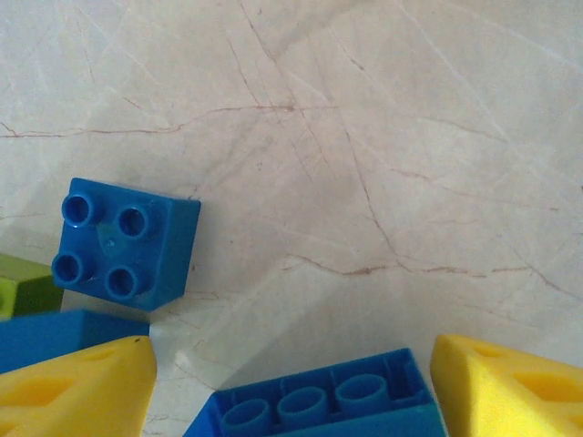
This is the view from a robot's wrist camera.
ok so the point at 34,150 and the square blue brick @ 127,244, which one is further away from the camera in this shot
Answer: the point at 34,150
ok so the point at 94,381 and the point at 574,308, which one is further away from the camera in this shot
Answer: the point at 574,308
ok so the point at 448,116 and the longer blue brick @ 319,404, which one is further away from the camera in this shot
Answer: the point at 448,116
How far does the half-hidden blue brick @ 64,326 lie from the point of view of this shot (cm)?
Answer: around 9.2 cm
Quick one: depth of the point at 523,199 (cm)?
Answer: around 9.9 cm
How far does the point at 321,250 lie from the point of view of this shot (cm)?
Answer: around 10.8 cm
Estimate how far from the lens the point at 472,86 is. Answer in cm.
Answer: around 10.1 cm
